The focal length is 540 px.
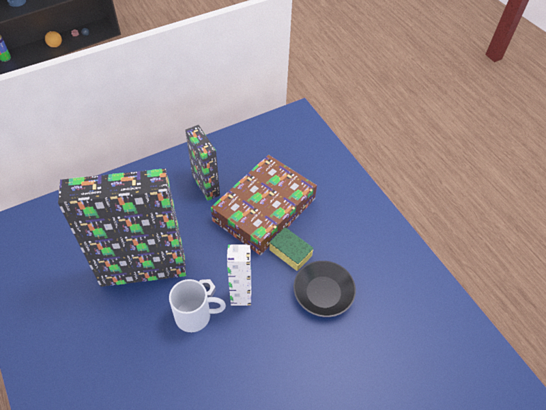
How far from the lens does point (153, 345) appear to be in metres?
1.149

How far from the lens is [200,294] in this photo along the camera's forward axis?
1.175 meters

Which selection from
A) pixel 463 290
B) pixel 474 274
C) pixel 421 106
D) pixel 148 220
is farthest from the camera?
pixel 421 106

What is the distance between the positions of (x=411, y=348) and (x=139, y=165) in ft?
2.706

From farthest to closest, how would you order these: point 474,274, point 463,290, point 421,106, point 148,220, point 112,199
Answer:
1. point 421,106
2. point 474,274
3. point 463,290
4. point 148,220
5. point 112,199

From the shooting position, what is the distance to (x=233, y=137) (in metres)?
1.507

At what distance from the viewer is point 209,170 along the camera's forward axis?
1287 mm

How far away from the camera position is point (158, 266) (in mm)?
1192

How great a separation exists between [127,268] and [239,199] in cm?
30.9

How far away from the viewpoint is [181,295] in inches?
46.10

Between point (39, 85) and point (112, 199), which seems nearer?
point (112, 199)

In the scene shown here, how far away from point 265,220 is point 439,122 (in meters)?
1.623

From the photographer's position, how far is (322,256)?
128.8cm

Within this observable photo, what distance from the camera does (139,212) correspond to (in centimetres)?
102.2

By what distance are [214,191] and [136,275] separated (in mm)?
291

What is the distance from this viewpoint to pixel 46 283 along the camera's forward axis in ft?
4.026

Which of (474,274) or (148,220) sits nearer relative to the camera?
(148,220)

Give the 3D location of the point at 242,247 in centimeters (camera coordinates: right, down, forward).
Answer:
(-6.0, 8.3, 106.6)

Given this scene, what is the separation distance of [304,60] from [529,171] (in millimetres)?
1242

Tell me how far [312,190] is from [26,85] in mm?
726

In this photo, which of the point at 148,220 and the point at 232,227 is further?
the point at 232,227

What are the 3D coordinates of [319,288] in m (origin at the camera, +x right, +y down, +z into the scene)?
(0.106, 0.192, 1.233)

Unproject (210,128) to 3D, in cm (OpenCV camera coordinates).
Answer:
(-19.6, -23.9, 168.8)
